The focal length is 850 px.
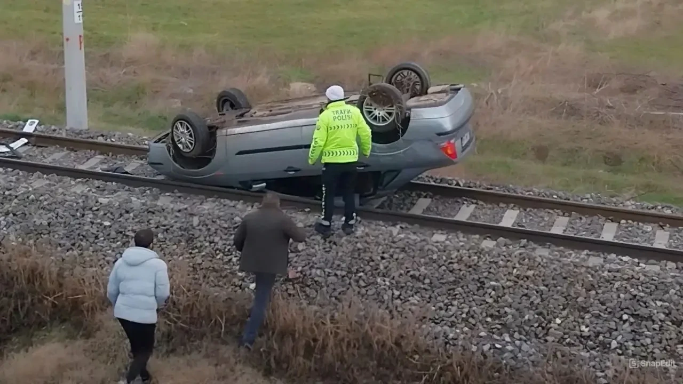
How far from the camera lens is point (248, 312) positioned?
805 centimetres

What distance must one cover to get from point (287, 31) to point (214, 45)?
3109 mm

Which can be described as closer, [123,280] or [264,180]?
[123,280]

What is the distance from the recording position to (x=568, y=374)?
7.13 metres

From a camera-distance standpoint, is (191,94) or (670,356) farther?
(191,94)

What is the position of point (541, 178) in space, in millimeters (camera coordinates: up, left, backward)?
(209, -3201, -13555)

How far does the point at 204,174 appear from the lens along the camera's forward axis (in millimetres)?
10430

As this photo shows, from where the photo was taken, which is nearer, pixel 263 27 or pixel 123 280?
pixel 123 280

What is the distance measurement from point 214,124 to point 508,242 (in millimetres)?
3889

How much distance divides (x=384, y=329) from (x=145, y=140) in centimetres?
684

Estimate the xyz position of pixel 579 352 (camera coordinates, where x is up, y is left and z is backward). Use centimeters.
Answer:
(-138, -204, -729)

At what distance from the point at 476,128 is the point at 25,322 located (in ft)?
32.2

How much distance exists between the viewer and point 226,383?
292 inches

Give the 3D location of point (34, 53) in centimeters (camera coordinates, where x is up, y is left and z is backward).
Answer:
(356, 785, -2170)

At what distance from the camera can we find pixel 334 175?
9039mm

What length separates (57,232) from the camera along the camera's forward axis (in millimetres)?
9273

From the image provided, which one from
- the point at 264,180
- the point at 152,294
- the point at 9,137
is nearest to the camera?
the point at 152,294

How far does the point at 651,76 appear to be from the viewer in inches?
795

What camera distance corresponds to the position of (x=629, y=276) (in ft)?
26.6

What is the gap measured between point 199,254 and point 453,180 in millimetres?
4073

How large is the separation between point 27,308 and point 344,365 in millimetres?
3335

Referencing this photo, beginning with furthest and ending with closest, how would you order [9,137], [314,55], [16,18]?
[16,18] > [314,55] > [9,137]

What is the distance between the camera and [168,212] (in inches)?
380
